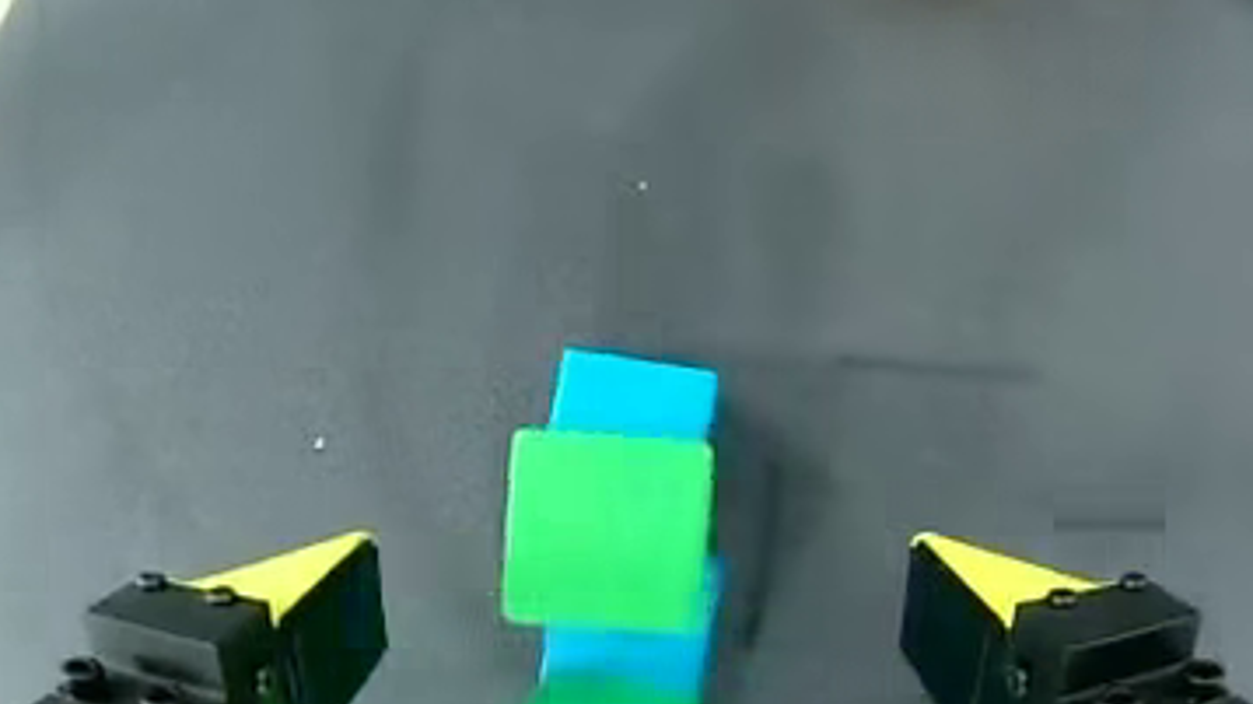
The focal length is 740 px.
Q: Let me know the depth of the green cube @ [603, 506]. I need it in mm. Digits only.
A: 105
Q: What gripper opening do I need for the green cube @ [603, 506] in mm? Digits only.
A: 30
